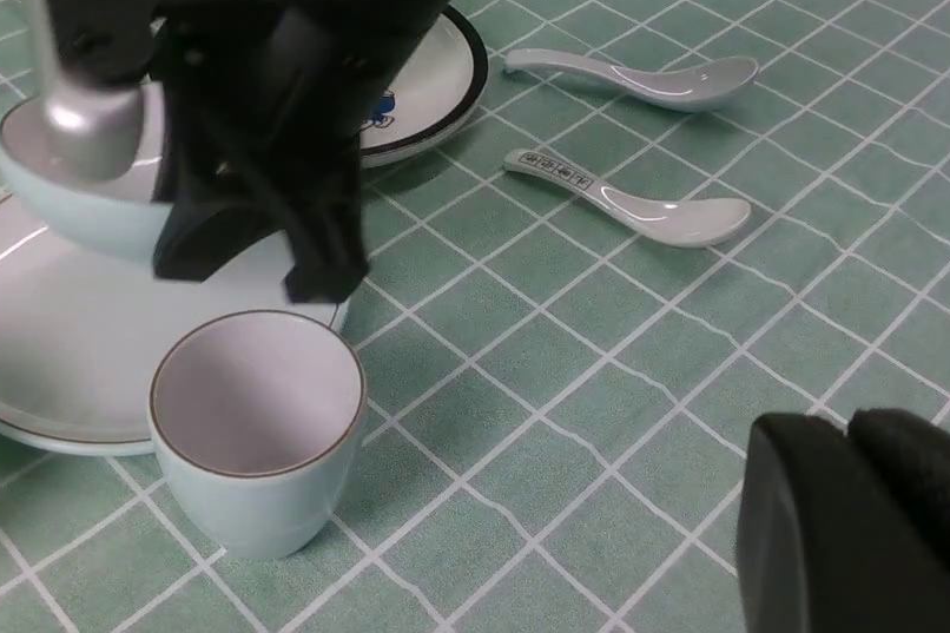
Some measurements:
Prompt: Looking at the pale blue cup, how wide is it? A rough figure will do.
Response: 7cm

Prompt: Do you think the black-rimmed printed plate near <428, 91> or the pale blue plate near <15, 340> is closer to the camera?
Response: the pale blue plate

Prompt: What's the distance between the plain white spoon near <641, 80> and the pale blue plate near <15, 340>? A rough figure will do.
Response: 37cm

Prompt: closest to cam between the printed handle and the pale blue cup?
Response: the pale blue cup

